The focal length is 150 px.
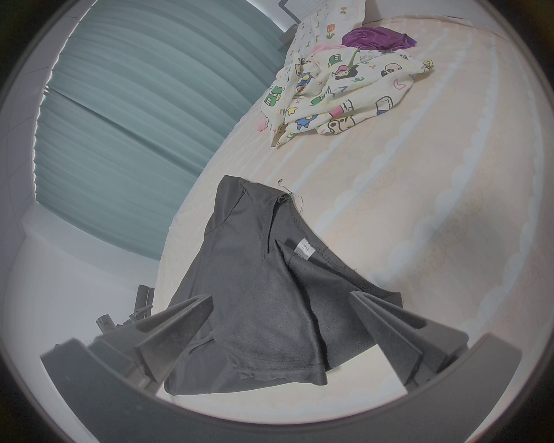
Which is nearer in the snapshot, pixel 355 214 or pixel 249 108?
pixel 355 214

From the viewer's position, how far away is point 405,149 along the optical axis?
0.11m

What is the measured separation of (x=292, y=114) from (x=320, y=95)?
65 mm

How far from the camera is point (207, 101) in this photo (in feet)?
3.38

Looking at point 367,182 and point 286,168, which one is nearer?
point 367,182

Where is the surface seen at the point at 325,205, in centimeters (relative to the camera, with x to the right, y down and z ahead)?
(5.4, -1.8, 16.2)

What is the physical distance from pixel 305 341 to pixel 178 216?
127.8 cm

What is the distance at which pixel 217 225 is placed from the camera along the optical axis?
332 millimetres

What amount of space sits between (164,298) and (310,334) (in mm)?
747

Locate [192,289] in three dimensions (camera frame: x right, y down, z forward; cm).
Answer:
(-20.6, 16.6, 31.7)

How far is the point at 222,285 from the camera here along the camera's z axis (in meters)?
0.24

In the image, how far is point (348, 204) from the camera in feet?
0.47

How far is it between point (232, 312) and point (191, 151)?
156.8 centimetres

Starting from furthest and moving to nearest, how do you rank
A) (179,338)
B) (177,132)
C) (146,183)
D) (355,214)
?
(146,183) > (177,132) > (355,214) > (179,338)

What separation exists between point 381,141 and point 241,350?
29.1 cm

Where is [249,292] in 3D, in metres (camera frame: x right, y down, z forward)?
(-0.034, 0.088, 0.174)

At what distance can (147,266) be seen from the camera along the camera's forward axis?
183.4 centimetres

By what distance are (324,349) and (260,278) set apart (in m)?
0.10

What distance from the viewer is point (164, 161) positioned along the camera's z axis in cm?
122.2

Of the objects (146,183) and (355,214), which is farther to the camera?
(146,183)

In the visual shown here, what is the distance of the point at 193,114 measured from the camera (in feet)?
3.48

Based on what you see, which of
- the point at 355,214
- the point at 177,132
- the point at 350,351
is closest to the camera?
the point at 350,351

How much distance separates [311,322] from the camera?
0.11 m
